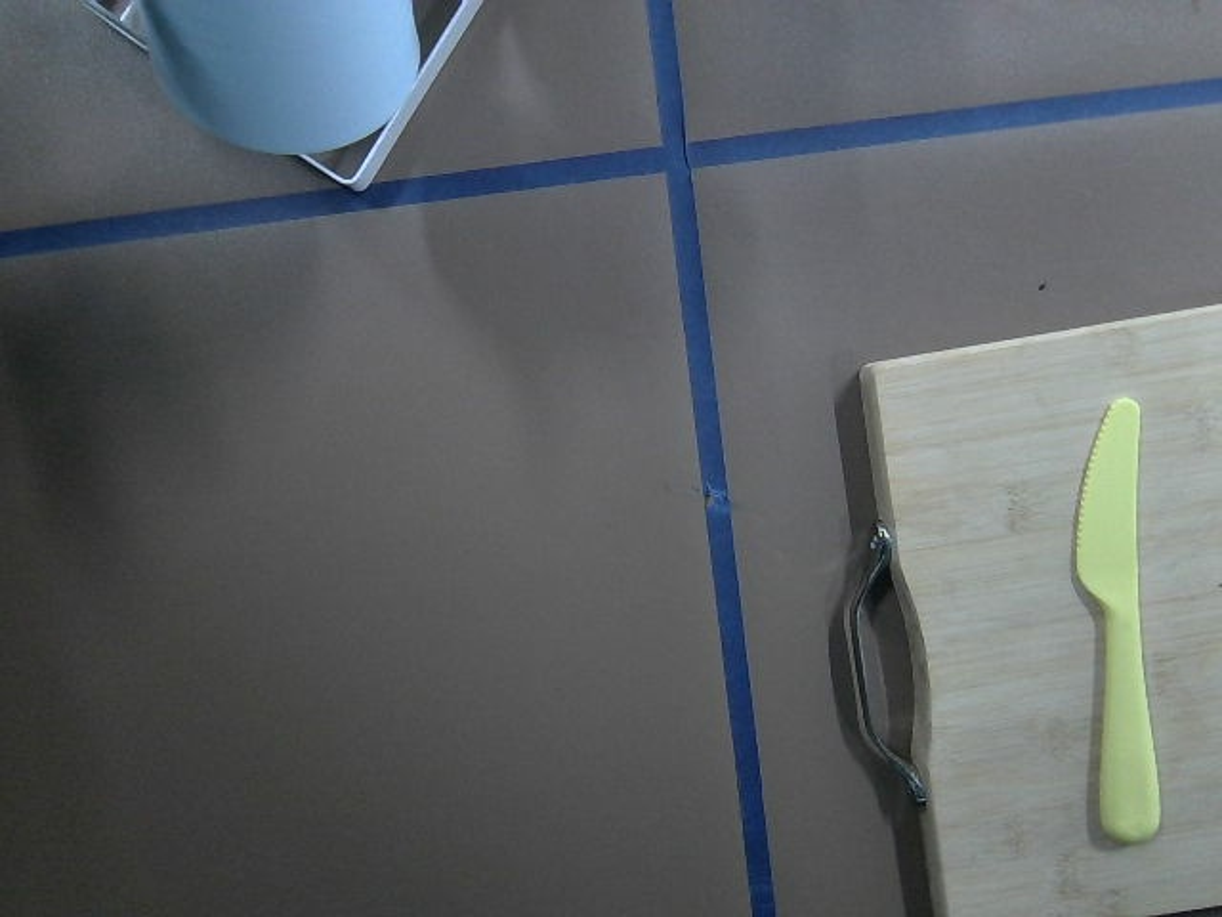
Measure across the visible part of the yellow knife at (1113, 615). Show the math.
True span ≈ 16.3 cm
Edge pixels: (1103, 416), (1126, 841)
Apparent span = √((1126 − 1103)² + (841 − 416)²) = 426 px
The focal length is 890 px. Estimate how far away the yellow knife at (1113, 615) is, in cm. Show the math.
Depth = focal length × true span / apparent span = 890 × 16.3 / 426 = 34.1 cm
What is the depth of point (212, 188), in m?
0.343
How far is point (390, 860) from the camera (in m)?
0.360
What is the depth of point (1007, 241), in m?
0.345
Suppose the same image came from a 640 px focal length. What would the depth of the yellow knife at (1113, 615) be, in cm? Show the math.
Depth = focal length × true span / apparent span = 640 × 16.3 / 426 = 24.5 cm
